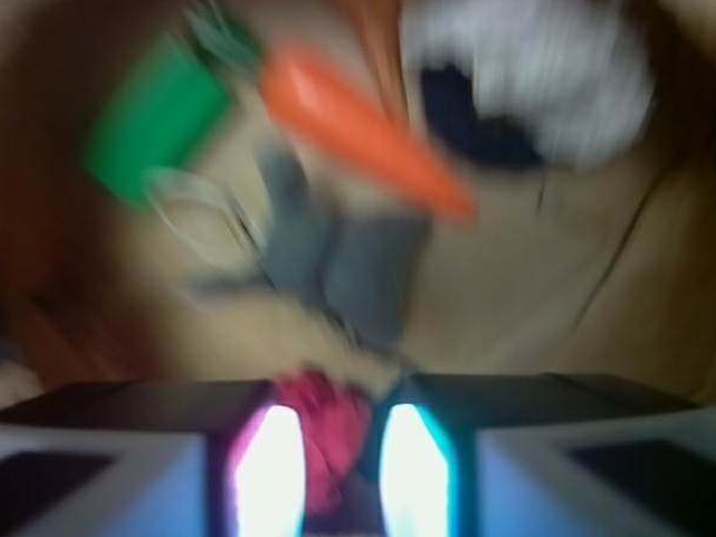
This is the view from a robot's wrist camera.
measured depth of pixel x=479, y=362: 172 millimetres
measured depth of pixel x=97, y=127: 140 millimetres
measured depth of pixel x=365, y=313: 138 millimetres
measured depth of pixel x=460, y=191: 157 millimetres
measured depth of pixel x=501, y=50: 110 millimetres
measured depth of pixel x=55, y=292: 159 millimetres
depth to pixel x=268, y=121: 157 millimetres
